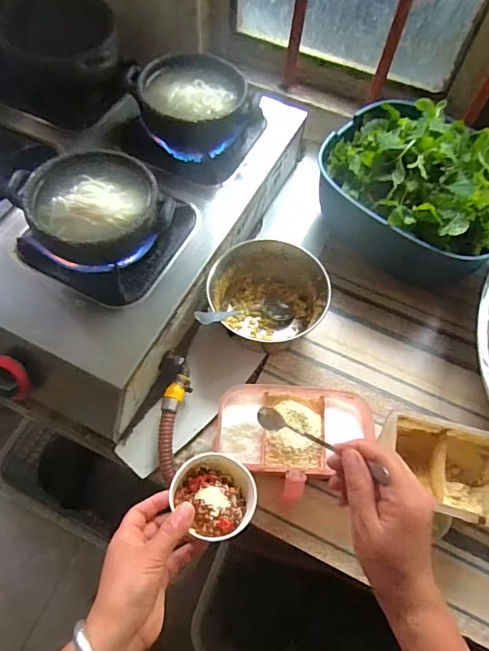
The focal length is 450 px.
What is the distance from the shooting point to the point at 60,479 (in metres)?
1.03

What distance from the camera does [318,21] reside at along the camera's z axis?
724mm

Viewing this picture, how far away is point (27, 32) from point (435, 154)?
589 mm

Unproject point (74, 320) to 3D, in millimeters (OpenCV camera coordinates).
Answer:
(-197, -6, 523)

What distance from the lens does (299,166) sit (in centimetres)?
81.8

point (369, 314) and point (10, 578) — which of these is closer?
point (369, 314)

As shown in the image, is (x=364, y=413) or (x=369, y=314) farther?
(x=369, y=314)

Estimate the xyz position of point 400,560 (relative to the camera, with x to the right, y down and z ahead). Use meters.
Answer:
(0.113, 0.170, 0.327)

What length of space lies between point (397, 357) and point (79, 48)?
63.6cm

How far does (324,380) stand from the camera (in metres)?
0.61

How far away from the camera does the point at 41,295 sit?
20.89 inches

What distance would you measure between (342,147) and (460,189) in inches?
6.68

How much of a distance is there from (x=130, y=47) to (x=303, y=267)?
20.53 inches

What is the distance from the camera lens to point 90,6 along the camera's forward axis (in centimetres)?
63.7

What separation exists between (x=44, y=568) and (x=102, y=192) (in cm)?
101.4

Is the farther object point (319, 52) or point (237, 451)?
point (319, 52)

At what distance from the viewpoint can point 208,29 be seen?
81.2 centimetres

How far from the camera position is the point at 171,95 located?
61.6cm

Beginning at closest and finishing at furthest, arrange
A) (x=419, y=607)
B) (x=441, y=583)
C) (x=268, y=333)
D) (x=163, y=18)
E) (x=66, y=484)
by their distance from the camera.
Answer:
1. (x=419, y=607)
2. (x=441, y=583)
3. (x=268, y=333)
4. (x=163, y=18)
5. (x=66, y=484)

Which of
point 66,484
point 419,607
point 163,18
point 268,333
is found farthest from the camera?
point 66,484

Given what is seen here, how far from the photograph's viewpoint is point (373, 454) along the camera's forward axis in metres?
0.36

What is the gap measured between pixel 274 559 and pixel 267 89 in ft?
3.32

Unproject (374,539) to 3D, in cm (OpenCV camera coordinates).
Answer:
(9.6, 15.8, 33.3)
